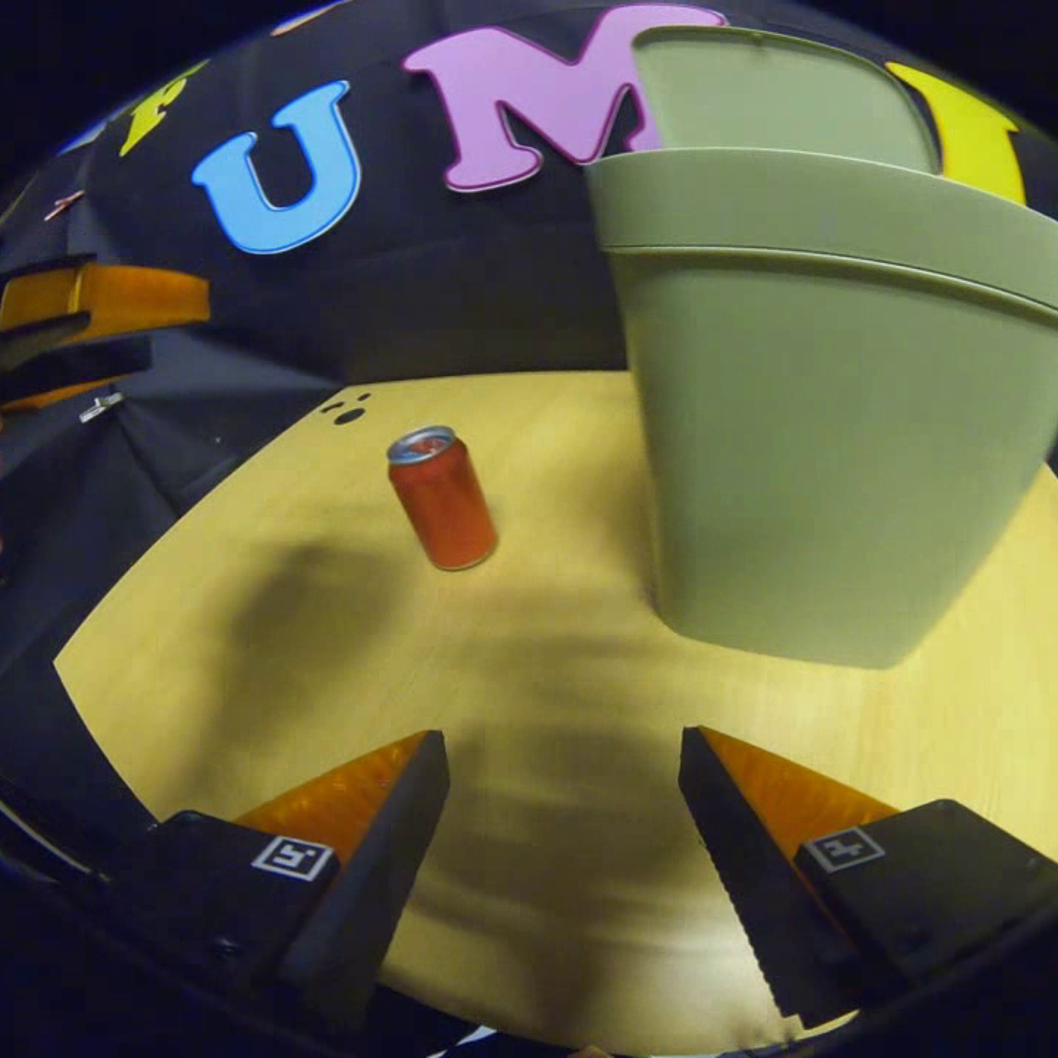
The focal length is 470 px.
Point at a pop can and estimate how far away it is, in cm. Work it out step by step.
Pixel: (444, 497)
Opposite edges: (406, 513), (479, 486)
Size in the image = sqrt((479 - 406)^2 + (513 - 486)^2) = 78 px
Actual size ≈ 6.0 cm
Depth = focal length * actual size / size in the image = 470 * 6.0 / 78 = 36.2 cm
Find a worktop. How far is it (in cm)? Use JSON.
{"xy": [556, 706], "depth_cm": 26.7}
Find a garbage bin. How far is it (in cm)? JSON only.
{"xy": [835, 441], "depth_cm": 15.4}
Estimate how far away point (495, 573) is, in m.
0.37
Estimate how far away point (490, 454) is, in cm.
50.8
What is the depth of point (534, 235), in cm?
43.5
